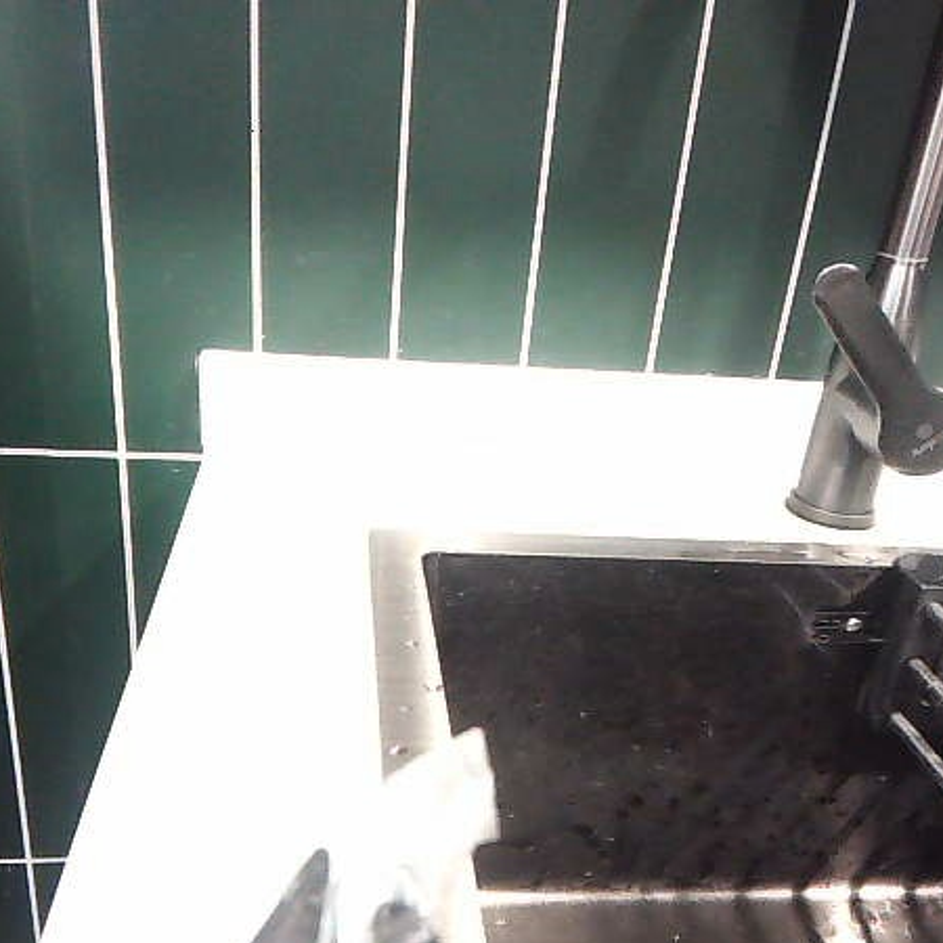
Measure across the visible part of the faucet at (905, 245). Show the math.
Actual size ≈ 21.9 cm
Edges: (870, 525), (926, 84)
Size in pixels = sqrt((926 - 870)^2 + (525 - 84)^2) = 445 px
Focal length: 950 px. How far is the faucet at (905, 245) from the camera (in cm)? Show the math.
Depth = focal length * actual size / size in pixels = 950 * 21.9 / 445 = 46.8 cm
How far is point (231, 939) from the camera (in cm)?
23.5
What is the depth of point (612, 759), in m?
0.491
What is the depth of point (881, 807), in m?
0.521
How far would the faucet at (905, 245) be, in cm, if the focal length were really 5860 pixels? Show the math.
Depth = focal length * actual size / size in pixels = 5860 * 21.9 / 445 = 288.4 cm
